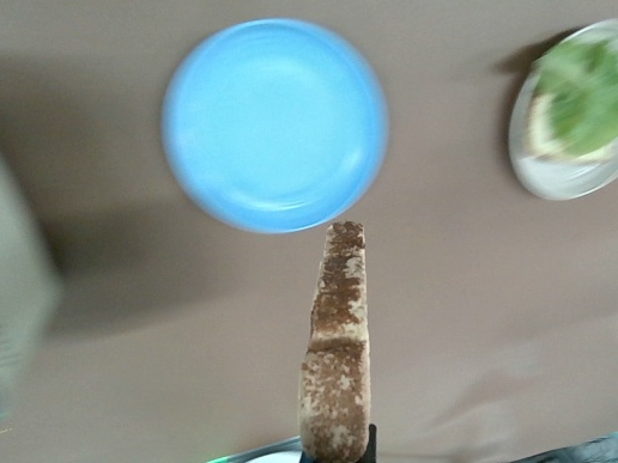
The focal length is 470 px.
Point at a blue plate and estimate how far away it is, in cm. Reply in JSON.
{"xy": [277, 117], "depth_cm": 44.6}
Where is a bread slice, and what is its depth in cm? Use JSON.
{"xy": [543, 145], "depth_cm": 54.4}
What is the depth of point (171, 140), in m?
0.434
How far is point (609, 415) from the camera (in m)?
0.925
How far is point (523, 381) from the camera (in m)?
0.782
